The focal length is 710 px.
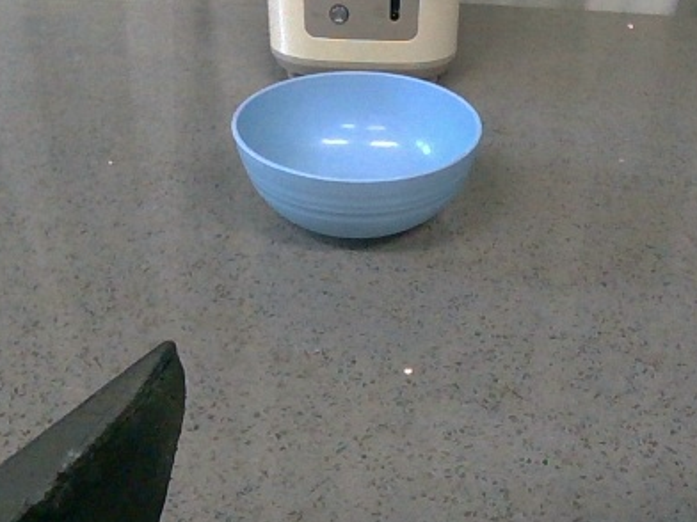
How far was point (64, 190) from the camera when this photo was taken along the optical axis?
434 millimetres

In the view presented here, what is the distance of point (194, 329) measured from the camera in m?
0.329

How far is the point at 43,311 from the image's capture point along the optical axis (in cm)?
34.1

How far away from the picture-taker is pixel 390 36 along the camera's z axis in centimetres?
51.8

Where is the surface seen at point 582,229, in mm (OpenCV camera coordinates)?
(133, -18, 394)

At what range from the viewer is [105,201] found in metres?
0.424

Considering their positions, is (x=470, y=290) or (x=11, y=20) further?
(x=11, y=20)

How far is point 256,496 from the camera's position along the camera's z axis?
256mm

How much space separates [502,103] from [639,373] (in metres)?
0.294

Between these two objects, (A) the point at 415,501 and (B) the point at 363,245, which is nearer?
(A) the point at 415,501

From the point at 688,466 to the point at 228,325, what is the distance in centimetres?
20.1

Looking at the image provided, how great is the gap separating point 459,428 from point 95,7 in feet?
2.132

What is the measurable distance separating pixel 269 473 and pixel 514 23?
58.6 centimetres

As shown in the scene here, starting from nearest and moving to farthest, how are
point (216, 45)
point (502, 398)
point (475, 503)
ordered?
point (475, 503) < point (502, 398) < point (216, 45)

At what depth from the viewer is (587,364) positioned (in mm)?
305

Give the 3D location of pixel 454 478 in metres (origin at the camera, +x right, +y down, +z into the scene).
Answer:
(0.039, 0.078, 0.259)

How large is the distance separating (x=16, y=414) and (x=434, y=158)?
25.1cm

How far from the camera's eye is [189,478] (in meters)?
0.263

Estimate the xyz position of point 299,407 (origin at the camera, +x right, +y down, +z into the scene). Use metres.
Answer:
(-0.019, 0.058, 0.289)

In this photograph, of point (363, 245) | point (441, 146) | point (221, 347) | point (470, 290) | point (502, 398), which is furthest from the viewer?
point (441, 146)

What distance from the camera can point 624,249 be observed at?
0.377m

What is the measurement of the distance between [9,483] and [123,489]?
0.015 meters

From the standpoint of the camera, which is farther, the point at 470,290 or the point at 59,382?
the point at 470,290
